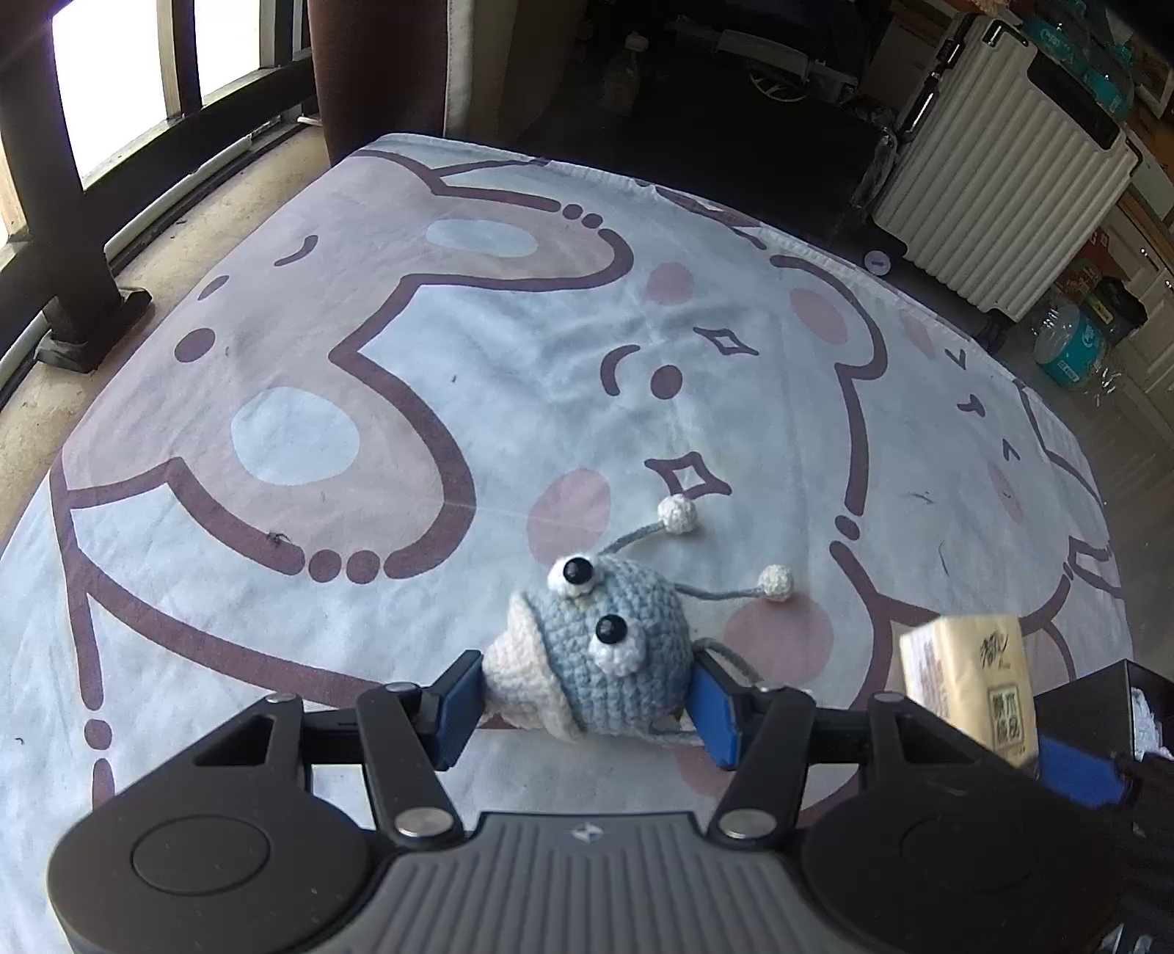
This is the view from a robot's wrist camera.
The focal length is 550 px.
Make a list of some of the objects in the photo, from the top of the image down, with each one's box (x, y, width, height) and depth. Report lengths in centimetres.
- clear plastic bottle: [600, 32, 48, 85], 55.2 cm
- beige box: [900, 615, 138, 151], 14.2 cm

